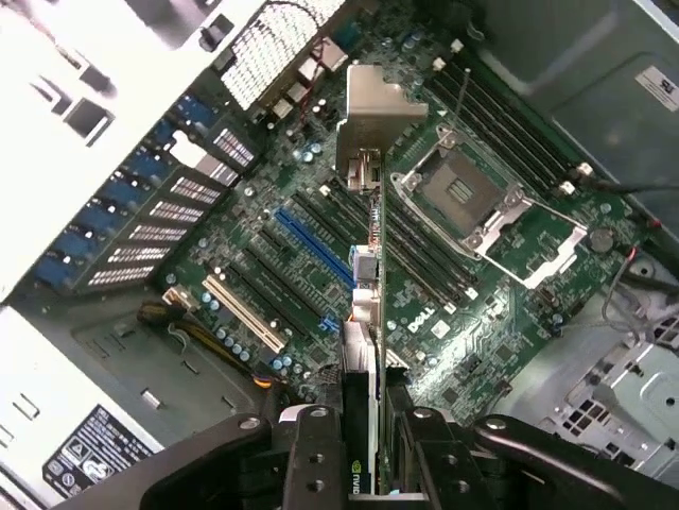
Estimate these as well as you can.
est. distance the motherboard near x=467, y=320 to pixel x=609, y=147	0.173 m
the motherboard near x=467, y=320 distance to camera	0.354 m
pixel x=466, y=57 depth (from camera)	0.345 m
